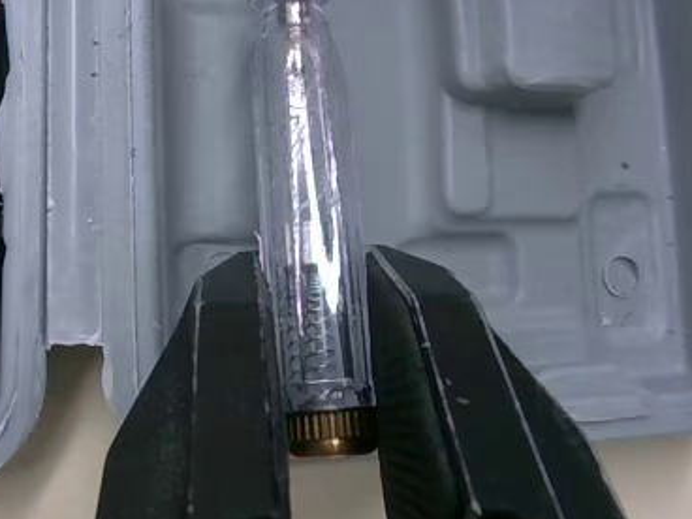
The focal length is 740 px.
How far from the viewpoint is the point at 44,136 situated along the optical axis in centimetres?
10.0

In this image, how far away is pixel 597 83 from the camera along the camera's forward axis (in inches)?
5.22

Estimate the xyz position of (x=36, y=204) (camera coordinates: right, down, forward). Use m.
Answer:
(-0.044, -0.008, 0.100)

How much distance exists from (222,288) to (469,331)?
0.091 feet

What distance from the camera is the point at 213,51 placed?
11.6 centimetres

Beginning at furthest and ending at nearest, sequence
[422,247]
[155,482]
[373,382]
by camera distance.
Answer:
[422,247] > [373,382] > [155,482]

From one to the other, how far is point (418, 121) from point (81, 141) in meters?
0.059

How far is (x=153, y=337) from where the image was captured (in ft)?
0.341

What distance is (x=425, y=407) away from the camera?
66 mm

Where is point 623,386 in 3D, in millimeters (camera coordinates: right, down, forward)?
(49, 22, 137)

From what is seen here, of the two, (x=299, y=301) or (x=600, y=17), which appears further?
(x=600, y=17)

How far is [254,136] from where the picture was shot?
0.113 meters

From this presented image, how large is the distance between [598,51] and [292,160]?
0.065 m

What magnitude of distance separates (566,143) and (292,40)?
0.058m

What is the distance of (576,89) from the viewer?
0.132m

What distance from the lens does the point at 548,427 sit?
0.066m

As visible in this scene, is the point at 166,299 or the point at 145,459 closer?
the point at 145,459

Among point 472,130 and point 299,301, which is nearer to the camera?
point 299,301

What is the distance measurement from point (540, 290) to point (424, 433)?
7.7 cm

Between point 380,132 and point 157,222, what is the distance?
0.142 ft

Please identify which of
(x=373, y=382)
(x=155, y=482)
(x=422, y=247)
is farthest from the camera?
(x=422, y=247)

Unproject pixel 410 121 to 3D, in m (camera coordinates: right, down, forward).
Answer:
(0.011, -0.024, 0.131)

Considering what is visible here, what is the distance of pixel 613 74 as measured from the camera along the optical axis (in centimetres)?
13.3
